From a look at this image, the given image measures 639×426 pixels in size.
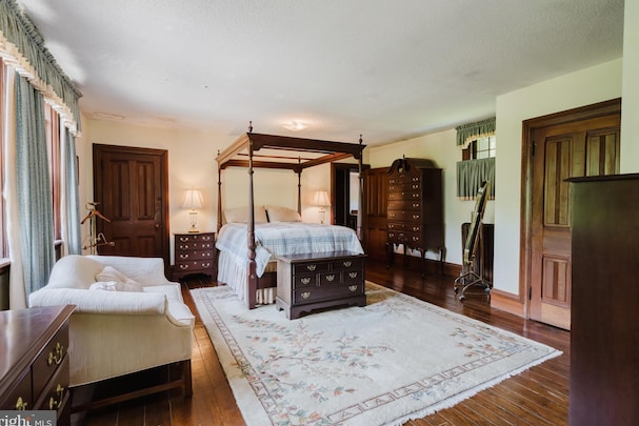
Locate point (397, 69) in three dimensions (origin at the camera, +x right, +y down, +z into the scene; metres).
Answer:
(0.73, -1.34, 2.95)

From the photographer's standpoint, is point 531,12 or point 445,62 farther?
point 445,62

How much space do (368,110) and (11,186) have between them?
3.67 m

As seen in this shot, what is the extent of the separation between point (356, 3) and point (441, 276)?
4579 mm

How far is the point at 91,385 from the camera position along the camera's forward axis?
217 cm

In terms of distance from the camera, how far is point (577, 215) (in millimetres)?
1231

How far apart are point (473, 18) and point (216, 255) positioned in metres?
4.66

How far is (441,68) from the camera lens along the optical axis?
2.93m

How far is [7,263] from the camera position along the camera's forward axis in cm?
200

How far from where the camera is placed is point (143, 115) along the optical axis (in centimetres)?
450

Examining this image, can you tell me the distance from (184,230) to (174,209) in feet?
1.31

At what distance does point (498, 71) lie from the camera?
2.98 meters

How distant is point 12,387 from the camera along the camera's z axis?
81 centimetres

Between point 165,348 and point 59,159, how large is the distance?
8.54ft

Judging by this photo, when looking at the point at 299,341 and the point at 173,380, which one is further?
the point at 299,341

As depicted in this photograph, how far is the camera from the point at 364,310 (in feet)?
11.9

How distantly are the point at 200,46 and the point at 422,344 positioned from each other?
3102 millimetres

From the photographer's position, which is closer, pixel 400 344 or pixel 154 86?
pixel 400 344

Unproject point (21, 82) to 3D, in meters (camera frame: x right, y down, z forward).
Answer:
(-2.01, -0.88, 2.13)

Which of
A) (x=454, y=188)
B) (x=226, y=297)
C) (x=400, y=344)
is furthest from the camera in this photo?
(x=454, y=188)

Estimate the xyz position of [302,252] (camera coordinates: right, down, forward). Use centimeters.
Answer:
(-21, 49, 387)

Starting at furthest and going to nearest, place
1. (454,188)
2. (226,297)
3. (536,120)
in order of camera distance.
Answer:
1. (454,188)
2. (226,297)
3. (536,120)

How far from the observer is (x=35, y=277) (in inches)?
87.0
